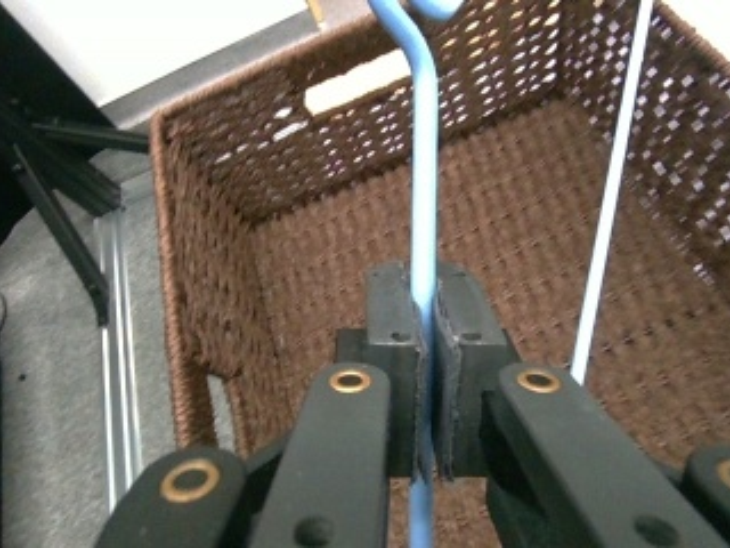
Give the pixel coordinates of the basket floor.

column 521, row 229

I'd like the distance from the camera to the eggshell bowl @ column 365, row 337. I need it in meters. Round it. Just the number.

not found

